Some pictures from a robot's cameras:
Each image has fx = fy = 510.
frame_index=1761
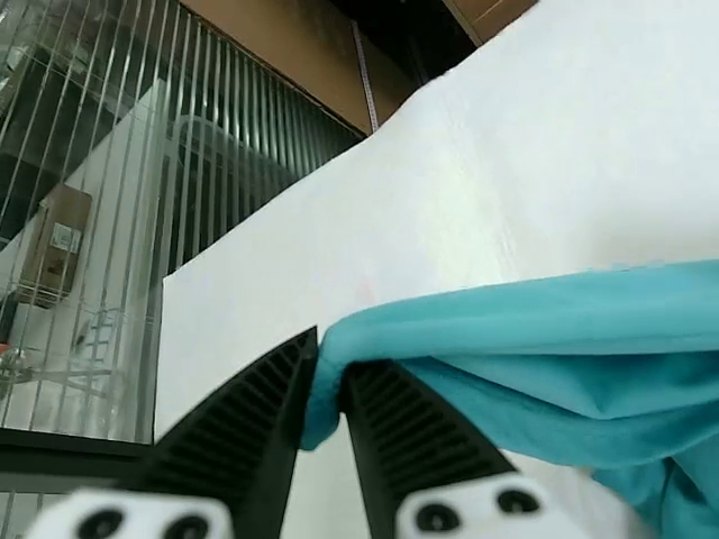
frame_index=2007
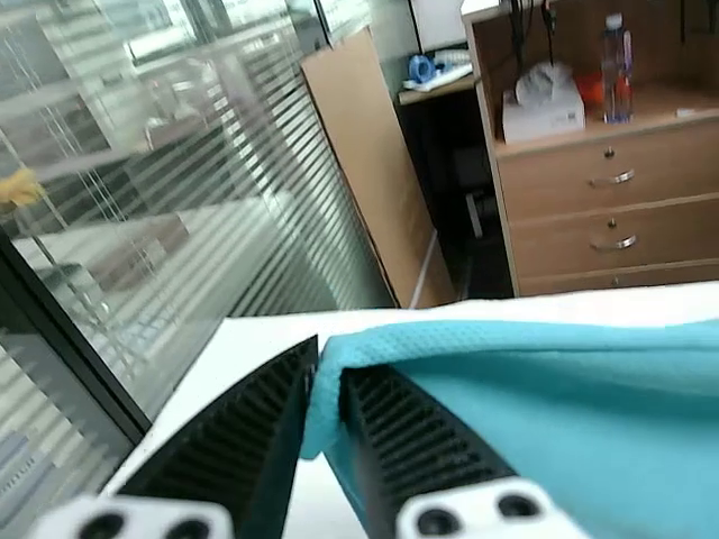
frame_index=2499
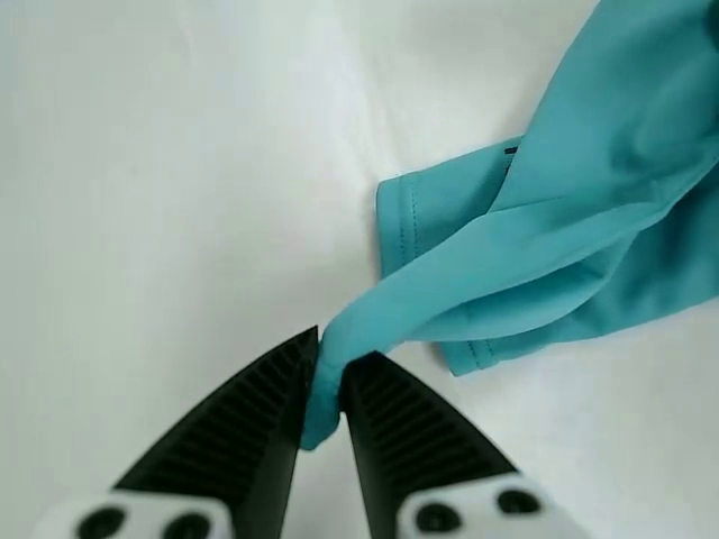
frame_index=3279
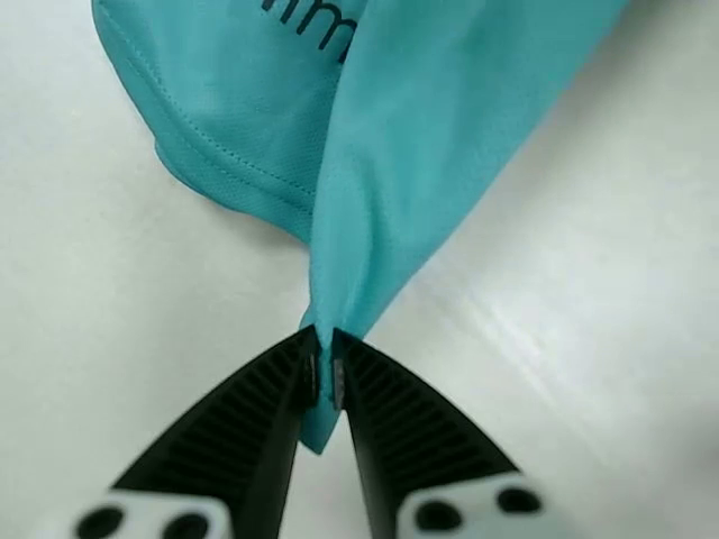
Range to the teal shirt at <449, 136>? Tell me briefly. It's about 15.8 centimeters away.
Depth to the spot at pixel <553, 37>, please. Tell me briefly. I'd say 14.7 centimeters.
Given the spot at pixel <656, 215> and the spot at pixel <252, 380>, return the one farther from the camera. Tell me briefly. The spot at pixel <656, 215> is further.
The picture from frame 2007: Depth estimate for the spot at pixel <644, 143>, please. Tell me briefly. The spot at pixel <644, 143> sits about 119.9 centimeters away.
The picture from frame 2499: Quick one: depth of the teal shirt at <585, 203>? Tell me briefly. About 18.6 centimeters from the camera.
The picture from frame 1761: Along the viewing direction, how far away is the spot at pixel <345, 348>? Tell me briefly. Its depth is about 12.5 centimeters.
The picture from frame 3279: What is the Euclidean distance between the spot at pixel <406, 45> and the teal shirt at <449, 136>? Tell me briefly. Around 3.0 centimeters.
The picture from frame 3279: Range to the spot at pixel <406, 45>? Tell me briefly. Somewhere near 15.2 centimeters.
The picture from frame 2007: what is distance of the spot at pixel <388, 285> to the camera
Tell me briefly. I'd say 150.2 centimeters.
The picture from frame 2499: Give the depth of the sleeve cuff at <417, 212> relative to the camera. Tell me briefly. Estimated at 23.6 centimeters.
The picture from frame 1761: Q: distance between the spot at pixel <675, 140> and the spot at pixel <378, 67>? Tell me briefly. Just about 143.7 centimeters.
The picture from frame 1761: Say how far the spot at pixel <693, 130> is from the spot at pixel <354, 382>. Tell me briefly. Straight line: 27.8 centimeters.
